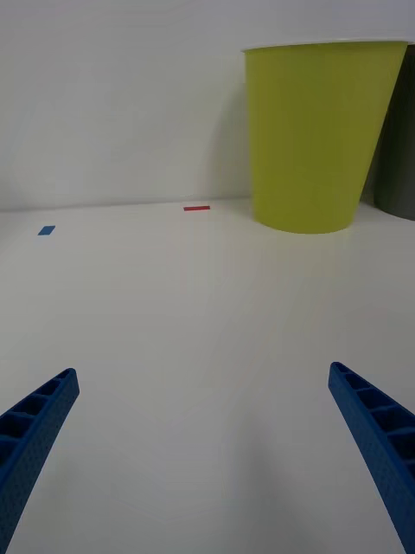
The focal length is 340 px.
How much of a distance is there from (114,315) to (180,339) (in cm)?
7.7

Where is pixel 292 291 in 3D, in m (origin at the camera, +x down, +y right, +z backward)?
(0.013, 0.092, -0.362)

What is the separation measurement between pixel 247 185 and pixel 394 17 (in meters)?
0.33

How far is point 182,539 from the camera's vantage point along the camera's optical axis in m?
0.17

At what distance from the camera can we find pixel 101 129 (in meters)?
0.55

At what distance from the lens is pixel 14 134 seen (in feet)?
1.79

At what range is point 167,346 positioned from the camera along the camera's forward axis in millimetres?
295

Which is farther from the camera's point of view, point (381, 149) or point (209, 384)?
point (381, 149)

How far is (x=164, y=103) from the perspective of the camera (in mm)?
540

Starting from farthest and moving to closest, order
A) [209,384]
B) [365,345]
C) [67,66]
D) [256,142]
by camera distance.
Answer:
[67,66]
[256,142]
[365,345]
[209,384]

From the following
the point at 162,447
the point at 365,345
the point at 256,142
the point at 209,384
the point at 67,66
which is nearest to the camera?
the point at 162,447

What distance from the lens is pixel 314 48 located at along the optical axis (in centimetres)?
35.6

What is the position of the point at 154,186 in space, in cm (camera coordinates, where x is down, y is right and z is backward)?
(-16.4, -9.3, -60.5)

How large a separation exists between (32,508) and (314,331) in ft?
0.79

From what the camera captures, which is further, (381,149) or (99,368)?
(381,149)

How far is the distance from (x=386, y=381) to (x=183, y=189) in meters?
0.47

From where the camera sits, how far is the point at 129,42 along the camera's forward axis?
0.50 meters

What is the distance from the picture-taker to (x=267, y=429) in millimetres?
223

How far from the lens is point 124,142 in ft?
1.85

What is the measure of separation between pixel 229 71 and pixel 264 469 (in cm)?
54.3

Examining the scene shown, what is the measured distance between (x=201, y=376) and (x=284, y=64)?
1.140ft

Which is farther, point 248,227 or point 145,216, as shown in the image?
point 145,216

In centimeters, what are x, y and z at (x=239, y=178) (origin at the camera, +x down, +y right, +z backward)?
(-18.0, 6.0, -61.1)
